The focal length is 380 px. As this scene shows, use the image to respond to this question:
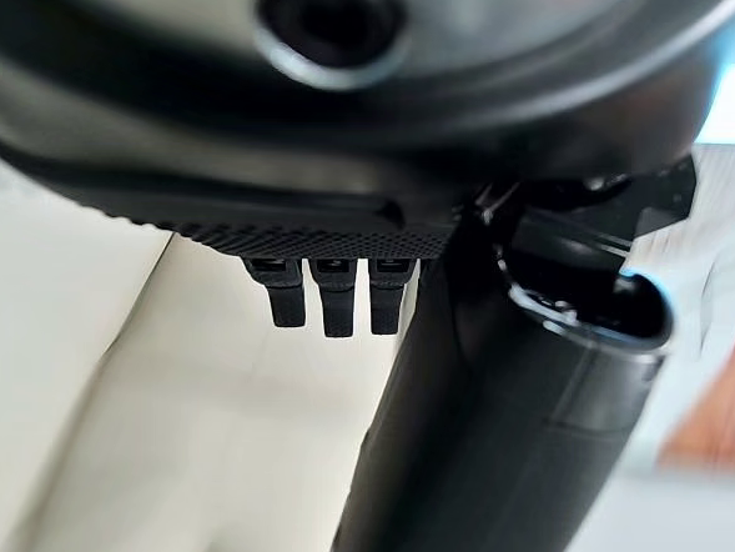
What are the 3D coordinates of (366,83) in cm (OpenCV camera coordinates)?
(0.0, -2.5, 5.2)

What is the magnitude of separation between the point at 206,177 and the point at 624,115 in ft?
0.208

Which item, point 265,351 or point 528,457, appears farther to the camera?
point 265,351

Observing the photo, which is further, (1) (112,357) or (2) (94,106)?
(1) (112,357)

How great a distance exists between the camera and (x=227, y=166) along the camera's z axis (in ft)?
0.210

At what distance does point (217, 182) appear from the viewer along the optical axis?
6.6 cm

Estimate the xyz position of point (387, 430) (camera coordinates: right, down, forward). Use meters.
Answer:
(0.004, 0.033, 0.079)

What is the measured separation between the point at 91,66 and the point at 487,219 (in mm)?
63

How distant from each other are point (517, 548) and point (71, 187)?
4.02 inches

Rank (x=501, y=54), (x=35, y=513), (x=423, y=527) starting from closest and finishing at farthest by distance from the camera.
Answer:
(x=501, y=54), (x=423, y=527), (x=35, y=513)

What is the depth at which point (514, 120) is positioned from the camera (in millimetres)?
51

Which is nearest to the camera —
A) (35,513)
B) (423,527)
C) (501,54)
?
(501,54)

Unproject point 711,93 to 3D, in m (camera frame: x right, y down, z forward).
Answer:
(0.048, -0.026, 0.051)

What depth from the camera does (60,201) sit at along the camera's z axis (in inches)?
14.96

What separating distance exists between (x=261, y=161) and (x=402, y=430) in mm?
56

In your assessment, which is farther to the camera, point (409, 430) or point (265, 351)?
point (265, 351)

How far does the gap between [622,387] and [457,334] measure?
0.026m

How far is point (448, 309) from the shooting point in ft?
0.219

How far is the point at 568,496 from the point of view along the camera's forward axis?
6.2cm

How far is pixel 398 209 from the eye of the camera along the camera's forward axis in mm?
68

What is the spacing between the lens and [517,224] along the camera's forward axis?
0.060m

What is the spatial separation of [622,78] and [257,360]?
503 millimetres

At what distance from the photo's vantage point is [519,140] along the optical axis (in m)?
0.053
